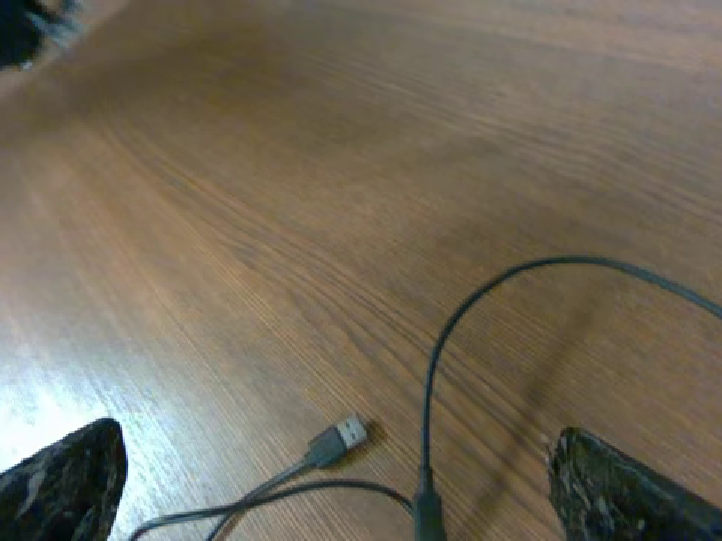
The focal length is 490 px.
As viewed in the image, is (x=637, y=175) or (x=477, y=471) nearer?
(x=477, y=471)

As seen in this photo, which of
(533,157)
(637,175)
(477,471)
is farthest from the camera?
(533,157)

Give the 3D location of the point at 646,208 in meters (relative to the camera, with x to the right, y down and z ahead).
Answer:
(0.153, -0.034, 0.266)

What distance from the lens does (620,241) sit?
26.0cm

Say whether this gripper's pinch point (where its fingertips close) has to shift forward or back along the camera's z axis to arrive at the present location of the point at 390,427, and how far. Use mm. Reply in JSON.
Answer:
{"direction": "forward", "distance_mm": 150}

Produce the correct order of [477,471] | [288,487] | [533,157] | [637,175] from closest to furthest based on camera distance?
1. [477,471]
2. [288,487]
3. [637,175]
4. [533,157]

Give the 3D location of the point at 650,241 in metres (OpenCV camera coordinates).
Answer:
(0.148, -0.015, 0.255)

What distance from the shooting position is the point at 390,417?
0.812 feet

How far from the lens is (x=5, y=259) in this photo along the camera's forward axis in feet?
1.518

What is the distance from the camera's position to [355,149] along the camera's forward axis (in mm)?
374

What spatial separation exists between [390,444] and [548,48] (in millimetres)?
307

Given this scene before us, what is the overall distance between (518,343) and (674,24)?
259 mm

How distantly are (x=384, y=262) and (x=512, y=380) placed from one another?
106mm

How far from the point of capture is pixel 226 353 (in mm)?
304

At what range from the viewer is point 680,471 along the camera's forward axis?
0.196 metres

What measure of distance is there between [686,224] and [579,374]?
0.328 feet

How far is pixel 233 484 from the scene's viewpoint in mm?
254

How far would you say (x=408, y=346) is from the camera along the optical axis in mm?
266

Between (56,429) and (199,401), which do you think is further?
(56,429)

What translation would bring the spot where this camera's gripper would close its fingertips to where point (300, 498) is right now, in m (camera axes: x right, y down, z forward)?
(-0.026, 0.077, 0.144)

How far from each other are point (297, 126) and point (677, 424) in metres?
0.339

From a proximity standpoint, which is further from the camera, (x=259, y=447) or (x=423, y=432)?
(x=259, y=447)

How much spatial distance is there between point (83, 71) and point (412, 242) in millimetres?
629

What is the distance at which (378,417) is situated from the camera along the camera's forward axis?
24.9cm

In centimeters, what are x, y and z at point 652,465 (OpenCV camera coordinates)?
(11.8, 7.9, 20.1)

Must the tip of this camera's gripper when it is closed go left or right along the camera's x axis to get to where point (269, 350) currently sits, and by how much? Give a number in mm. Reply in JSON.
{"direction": "left", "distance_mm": 52}

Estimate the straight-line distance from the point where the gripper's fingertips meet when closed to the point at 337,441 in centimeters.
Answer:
15.8
